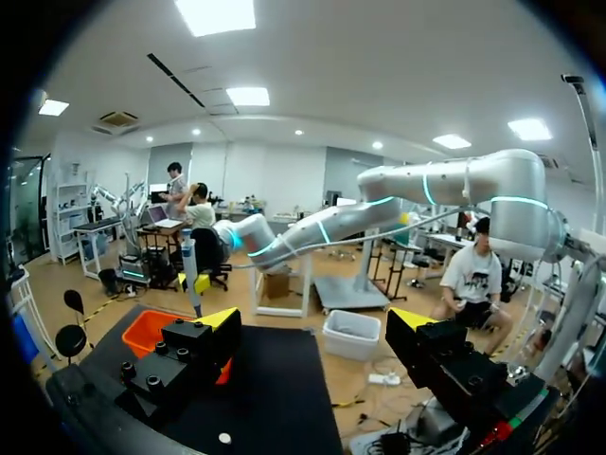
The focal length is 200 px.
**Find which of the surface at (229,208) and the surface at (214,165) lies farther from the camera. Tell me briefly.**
It's the surface at (214,165).

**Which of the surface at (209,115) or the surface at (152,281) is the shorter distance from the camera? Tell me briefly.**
The nearer one is the surface at (152,281).

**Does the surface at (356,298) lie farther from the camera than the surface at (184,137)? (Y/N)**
N

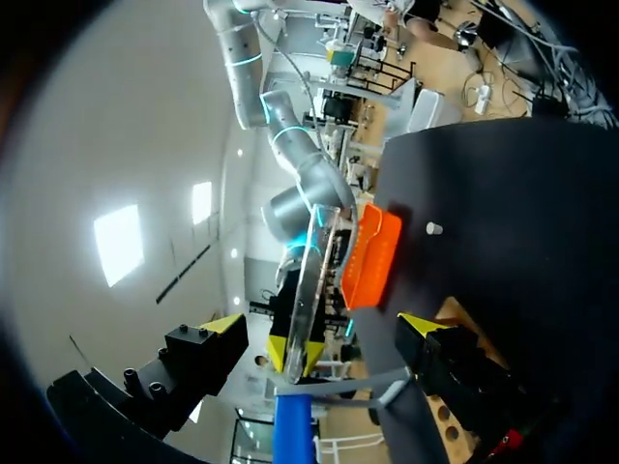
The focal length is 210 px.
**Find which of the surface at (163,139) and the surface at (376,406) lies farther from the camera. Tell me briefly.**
It's the surface at (163,139).

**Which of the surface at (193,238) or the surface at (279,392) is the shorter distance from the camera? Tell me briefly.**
The nearer one is the surface at (279,392).

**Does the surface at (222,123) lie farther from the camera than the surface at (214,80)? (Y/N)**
Y

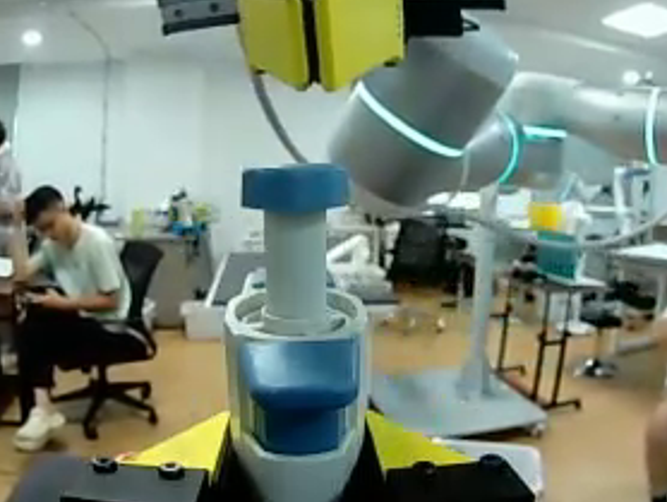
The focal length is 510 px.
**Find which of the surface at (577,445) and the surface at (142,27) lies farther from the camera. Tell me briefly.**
It's the surface at (142,27).

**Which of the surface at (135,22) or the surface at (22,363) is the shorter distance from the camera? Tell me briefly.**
The nearer one is the surface at (22,363).

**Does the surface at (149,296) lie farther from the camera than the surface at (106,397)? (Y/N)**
Y

